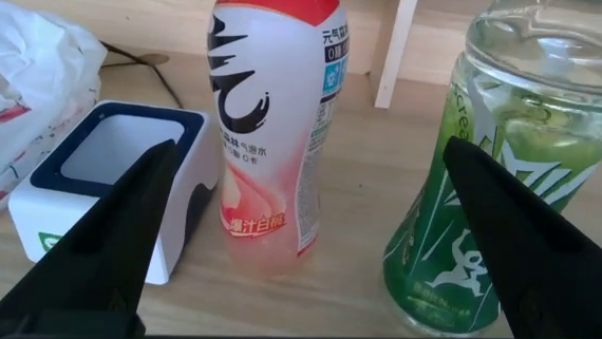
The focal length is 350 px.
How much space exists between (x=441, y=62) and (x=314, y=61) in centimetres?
39.4

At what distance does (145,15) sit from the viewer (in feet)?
1.666

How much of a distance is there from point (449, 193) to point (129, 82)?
1.423ft

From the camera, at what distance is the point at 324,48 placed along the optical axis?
0.141 meters

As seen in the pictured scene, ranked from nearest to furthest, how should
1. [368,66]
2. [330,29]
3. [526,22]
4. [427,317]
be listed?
[526,22]
[330,29]
[427,317]
[368,66]

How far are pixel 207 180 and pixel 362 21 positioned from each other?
13.14 inches

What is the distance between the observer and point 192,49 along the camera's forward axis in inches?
20.86

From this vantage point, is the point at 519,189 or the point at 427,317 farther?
the point at 427,317

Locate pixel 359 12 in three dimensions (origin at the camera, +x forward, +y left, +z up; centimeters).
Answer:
(46.5, -7.8, 21.0)

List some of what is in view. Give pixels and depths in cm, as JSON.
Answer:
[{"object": "pink bottle", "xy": [269, 132], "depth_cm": 15.8}]

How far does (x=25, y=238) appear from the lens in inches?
8.20

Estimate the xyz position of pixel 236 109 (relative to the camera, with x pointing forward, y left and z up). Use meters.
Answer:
(0.154, 0.029, 0.027)

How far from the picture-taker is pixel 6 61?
382 mm

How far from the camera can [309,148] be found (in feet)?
0.565

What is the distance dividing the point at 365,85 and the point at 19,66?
423mm

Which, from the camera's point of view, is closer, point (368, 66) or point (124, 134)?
point (124, 134)

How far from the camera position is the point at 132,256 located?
0.084 metres

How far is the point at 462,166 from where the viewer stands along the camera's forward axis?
0.116m
